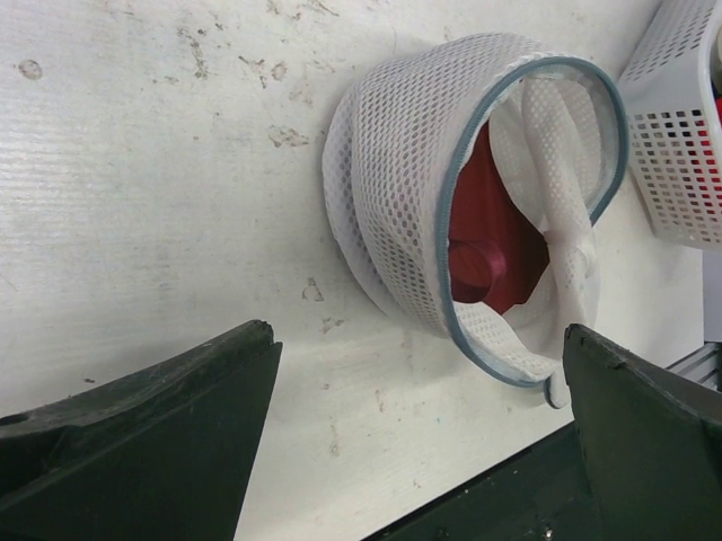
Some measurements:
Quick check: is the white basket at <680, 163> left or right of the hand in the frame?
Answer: Right.
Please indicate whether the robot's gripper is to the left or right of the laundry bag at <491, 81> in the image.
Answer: Left.
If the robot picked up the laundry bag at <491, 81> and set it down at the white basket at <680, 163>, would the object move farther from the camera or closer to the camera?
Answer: Farther.
